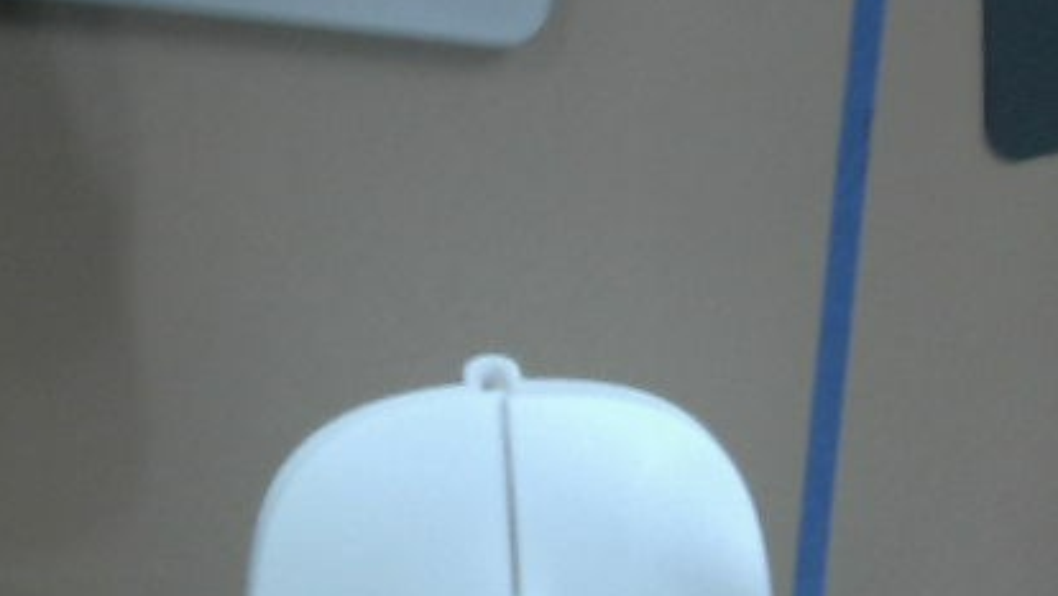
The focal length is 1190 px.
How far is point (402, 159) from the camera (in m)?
0.258
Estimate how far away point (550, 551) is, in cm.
12.2
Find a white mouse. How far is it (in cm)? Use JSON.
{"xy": [512, 574], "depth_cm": 12.2}
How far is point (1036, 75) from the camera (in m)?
0.318
